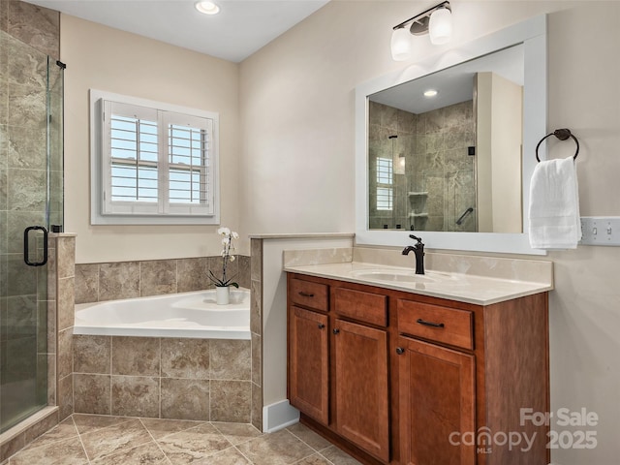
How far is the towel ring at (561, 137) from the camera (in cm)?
165.8
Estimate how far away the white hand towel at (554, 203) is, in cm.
158.3
